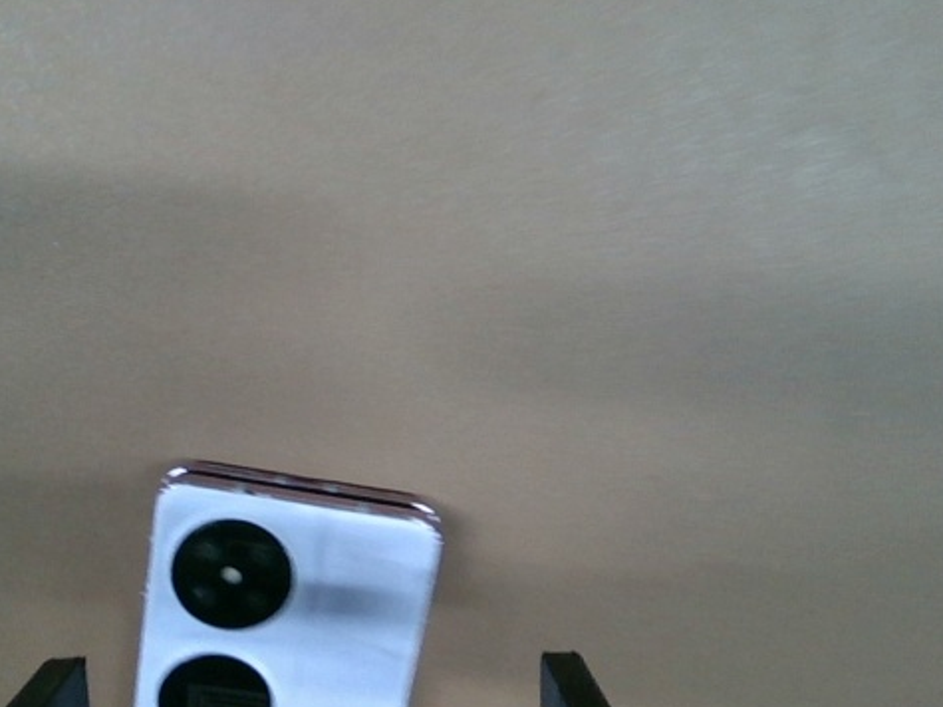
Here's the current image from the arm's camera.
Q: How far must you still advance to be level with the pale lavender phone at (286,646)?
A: 3.8 centimeters
